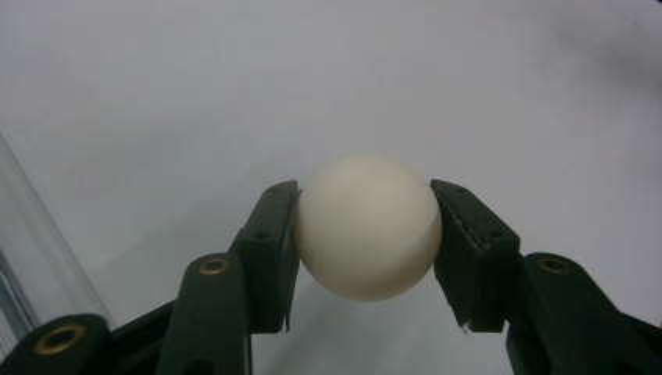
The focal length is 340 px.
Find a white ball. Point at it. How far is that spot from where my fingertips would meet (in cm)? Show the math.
Where the fingertips would meet: at (360, 210), depth ≈ 11.4 cm
White ball: at (369, 214), depth ≈ 7.1 cm
Ahead = object depth − fingertip depth = 7.1 − 11.4 = -4.3 cm
Right of the fingertips ≈ -0.2 cm
Down from the fingertips ≈ -0.2 cm
Distance = √(ahead² + right² + down²) = √((-4.3)² + (-0.2)² + (-0.2)²) = 4.3 cm
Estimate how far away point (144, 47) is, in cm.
19.6
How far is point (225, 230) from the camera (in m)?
0.153
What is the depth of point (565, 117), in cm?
24.6
